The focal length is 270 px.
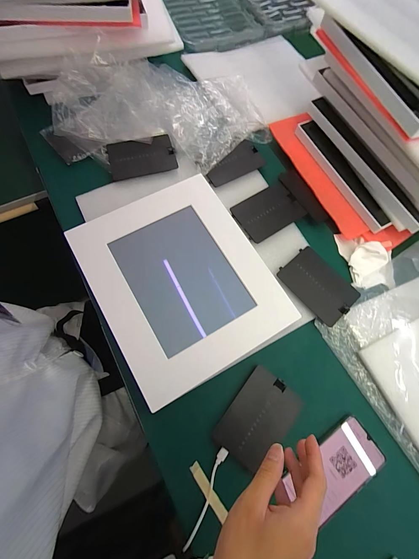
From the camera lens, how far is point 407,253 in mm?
476

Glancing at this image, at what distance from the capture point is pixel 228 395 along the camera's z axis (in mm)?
387

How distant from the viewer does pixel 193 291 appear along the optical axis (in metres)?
0.415

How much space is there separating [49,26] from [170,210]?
352 millimetres

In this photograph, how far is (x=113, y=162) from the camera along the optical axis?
491mm

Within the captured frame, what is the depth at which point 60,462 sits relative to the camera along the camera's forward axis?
0.311 m

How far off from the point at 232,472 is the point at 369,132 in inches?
22.18

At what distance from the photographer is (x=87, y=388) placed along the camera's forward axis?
437 millimetres

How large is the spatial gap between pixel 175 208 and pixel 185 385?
280 millimetres

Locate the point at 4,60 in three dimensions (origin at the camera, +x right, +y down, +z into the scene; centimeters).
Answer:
(-33.8, -36.1, 44.1)

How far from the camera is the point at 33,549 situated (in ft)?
0.783

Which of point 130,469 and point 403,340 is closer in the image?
point 403,340

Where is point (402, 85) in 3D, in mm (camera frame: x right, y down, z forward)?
(253, -254, 350)

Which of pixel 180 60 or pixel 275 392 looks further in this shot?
pixel 180 60

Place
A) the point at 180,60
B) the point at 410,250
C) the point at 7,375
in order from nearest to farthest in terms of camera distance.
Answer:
the point at 7,375 → the point at 410,250 → the point at 180,60

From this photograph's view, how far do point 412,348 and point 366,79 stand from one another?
40.8 cm

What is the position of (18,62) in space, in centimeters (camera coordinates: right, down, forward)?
(-31.9, -36.3, 44.5)

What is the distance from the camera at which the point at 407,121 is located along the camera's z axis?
0.349m

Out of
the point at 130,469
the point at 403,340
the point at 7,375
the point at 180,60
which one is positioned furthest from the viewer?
the point at 130,469

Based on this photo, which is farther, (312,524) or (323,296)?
(323,296)

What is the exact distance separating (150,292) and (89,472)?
387mm

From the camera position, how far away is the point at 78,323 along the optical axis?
578mm

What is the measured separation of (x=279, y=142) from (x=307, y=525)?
55.6cm
